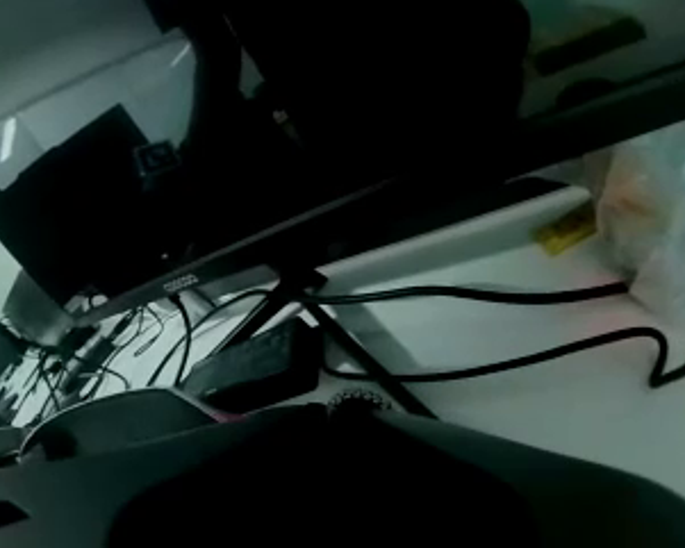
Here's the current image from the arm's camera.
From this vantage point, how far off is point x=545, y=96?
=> Roughly 3.3 in.
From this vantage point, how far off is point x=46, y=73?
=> Roughly 5.1 in.
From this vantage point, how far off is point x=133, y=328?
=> Roughly 22.4 in.
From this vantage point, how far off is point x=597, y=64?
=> Roughly 2.8 in.
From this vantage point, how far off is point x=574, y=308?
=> Roughly 6.4 in.
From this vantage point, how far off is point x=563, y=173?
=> Roughly 6.3 in.
